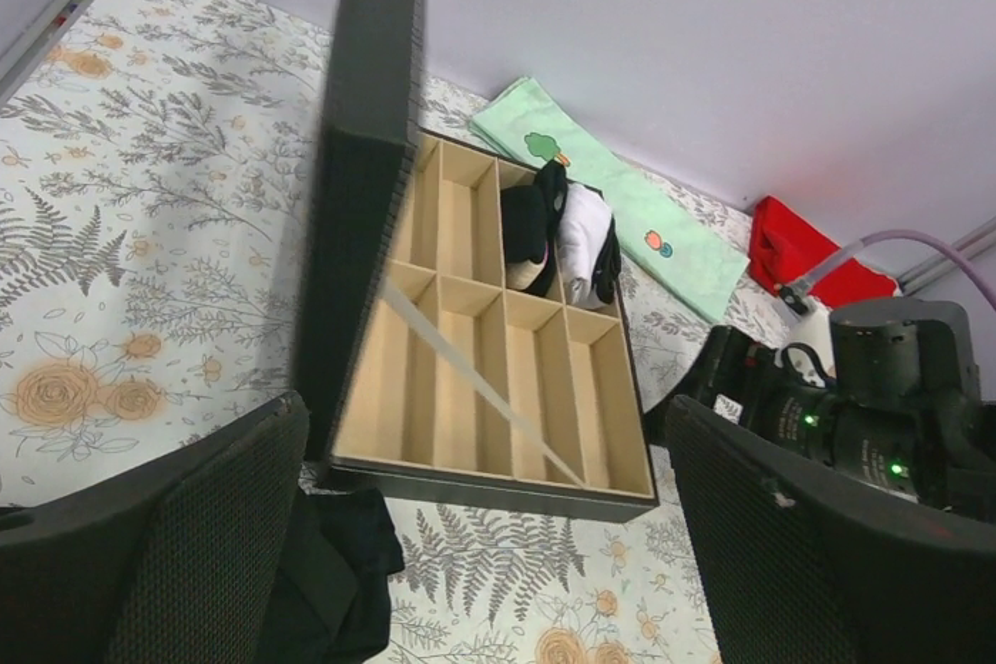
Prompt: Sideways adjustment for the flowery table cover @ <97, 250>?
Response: left 0.277 m

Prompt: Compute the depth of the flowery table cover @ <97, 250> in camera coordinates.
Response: 0.423 m

